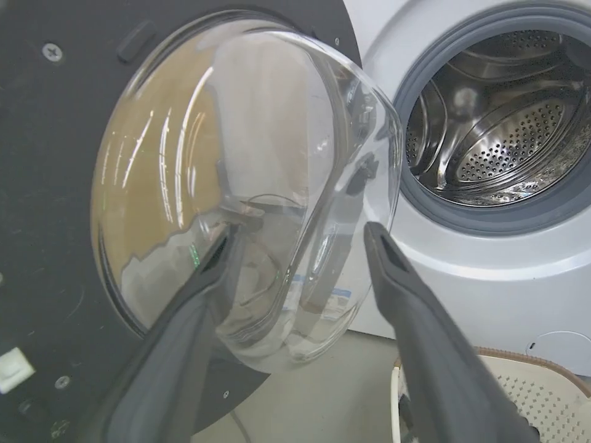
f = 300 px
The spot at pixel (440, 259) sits 54.6 centimeters from the camera.
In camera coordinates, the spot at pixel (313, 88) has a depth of 20.8 centimeters.
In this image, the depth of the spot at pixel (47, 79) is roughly 13.8 centimeters.
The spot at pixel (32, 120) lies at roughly 13.8 centimeters from the camera.
